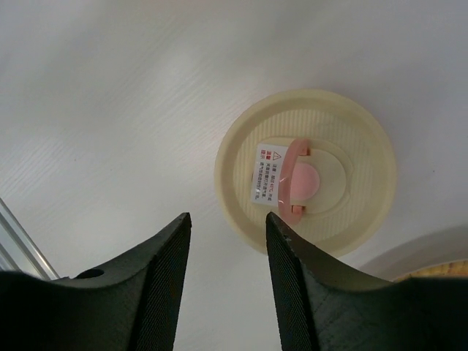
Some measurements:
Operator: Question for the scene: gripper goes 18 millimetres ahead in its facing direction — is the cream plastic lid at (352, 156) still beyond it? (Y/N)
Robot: Y
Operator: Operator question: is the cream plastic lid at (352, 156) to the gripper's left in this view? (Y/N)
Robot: N
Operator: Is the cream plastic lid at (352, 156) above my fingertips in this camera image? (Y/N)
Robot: Y
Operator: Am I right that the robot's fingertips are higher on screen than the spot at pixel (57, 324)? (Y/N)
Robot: Y
